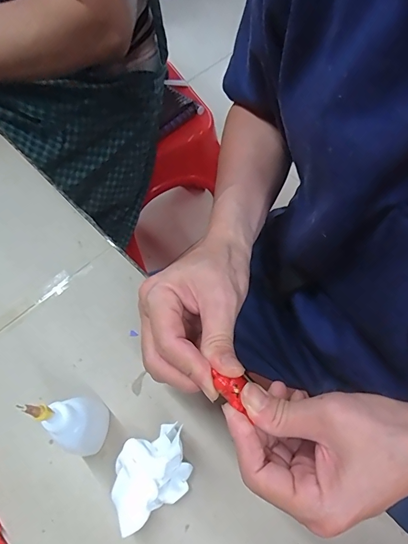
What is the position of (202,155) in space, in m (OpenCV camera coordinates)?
(-0.001, -0.229, 0.774)

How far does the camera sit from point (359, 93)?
0.20 m

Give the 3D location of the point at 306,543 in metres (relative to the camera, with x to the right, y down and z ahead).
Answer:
(0.063, 0.169, 0.223)

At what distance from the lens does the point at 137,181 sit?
727 millimetres

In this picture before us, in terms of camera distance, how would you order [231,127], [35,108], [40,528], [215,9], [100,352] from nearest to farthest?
[40,528], [100,352], [231,127], [35,108], [215,9]

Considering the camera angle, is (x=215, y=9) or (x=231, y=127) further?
(x=215, y=9)

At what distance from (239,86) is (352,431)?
1.068 ft

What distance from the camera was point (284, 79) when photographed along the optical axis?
0.27m

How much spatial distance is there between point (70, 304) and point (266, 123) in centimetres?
24.4

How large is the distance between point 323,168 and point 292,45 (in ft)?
0.25

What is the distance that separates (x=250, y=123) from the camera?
375 millimetres

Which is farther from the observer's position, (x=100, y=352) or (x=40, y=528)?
(x=100, y=352)

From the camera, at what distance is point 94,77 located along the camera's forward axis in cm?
54.3

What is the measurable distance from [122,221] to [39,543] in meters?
0.61

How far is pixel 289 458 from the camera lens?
21.7cm

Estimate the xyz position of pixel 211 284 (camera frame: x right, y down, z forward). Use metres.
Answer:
(0.005, 0.008, 0.238)

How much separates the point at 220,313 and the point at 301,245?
5.26 inches

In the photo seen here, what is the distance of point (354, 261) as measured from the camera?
280 millimetres

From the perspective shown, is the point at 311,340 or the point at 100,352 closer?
the point at 100,352

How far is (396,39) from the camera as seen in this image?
17.9 cm

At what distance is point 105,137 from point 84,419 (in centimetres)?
50.2

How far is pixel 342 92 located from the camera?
0.695 ft

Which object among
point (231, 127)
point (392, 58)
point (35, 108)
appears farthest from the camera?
point (35, 108)
